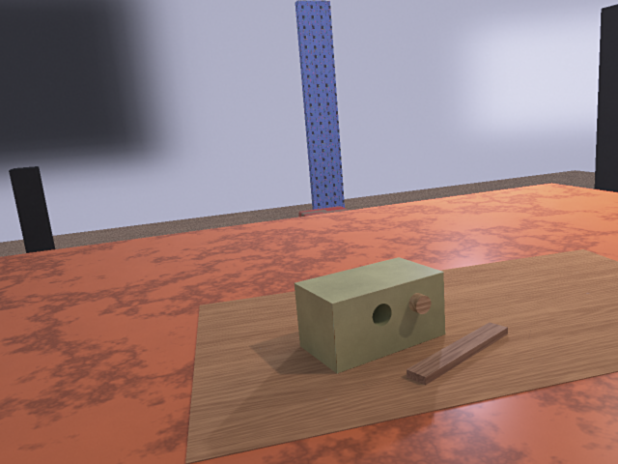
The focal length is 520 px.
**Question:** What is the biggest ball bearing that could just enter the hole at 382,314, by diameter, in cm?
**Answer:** 2

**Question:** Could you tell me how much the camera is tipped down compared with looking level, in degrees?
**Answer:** 12

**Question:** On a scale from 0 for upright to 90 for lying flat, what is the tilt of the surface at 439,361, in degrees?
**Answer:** 89

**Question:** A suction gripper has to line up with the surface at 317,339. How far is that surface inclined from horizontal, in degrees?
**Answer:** 90

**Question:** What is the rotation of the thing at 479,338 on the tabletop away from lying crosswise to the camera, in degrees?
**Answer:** 39

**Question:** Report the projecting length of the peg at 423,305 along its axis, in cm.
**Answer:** 1

